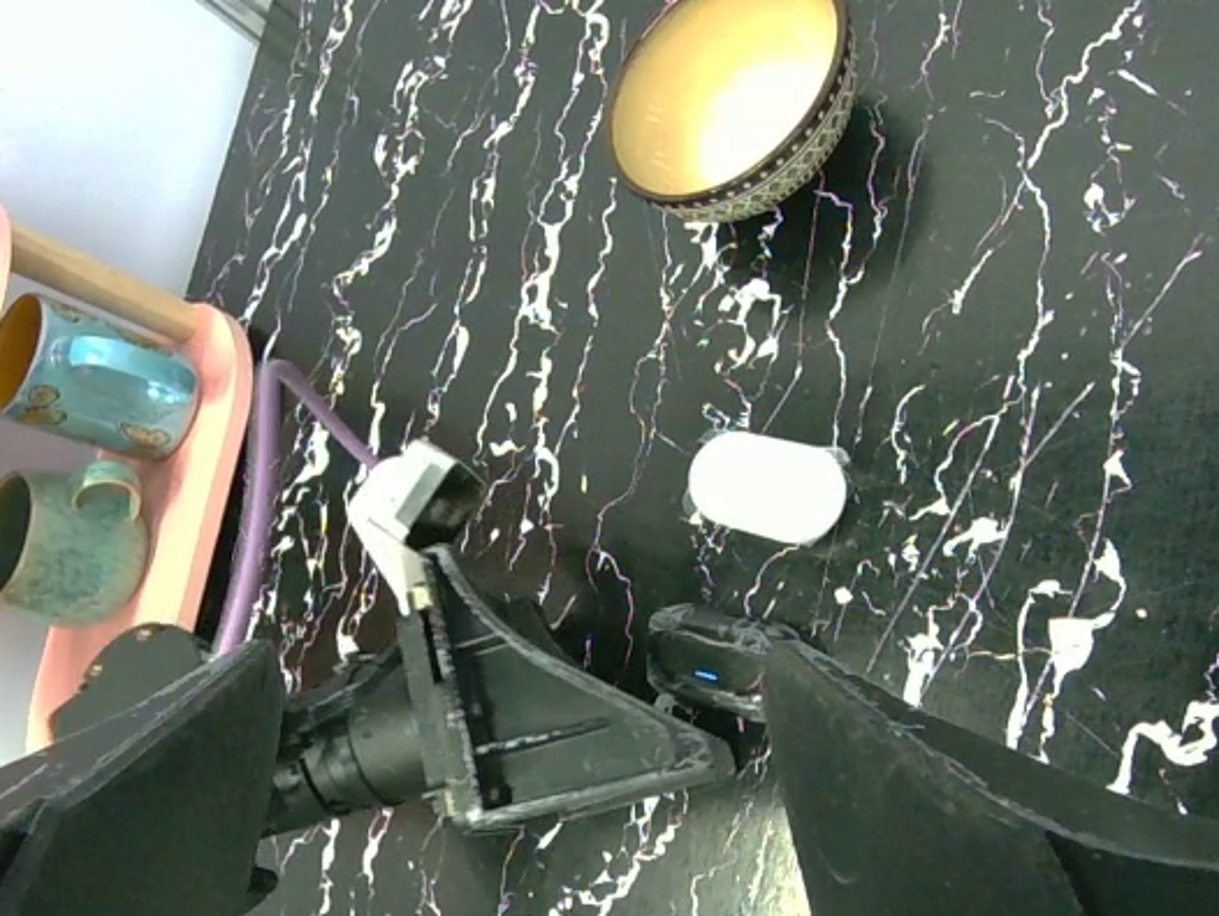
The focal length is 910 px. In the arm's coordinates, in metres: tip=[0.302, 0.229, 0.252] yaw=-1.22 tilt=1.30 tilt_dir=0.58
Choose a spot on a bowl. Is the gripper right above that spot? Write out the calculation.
Bowl: at (731, 105)
Spot straight below the gripper: (943, 769)
Gap right in the picture ≈ -0.034 m
Gap up in the picture ≈ 0.297 m
Picture right, in the arm's axes = (cos(yaw), sin(yaw)) = (cos(-1.22), sin(-1.22)) = (0.344, -0.939)
Picture up, in the arm's axes = (-sin(yaw), cos(yaw)) = (0.939, 0.344)
Move = gap right × picture right + gap up × picture up = -0.034 × (0.344, -0.939) + 0.297 × (0.939, 0.344) = (0.267, 0.134) m
New position = tip + move = (0.302, 0.229) + (0.267, 0.134) = (0.569, 0.363) m
Length of the move = √(0.267² + 0.134²) = 0.299 m
Lined up (within 0.02 m)? 0.299 ≥ 0.02, so no
